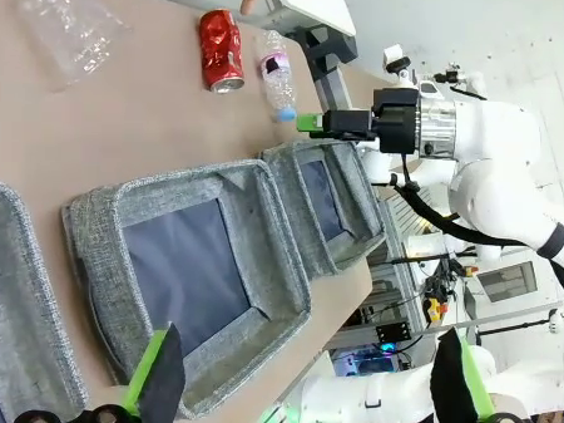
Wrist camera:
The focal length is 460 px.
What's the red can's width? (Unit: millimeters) 56 mm
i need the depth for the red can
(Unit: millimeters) 642 mm or so.
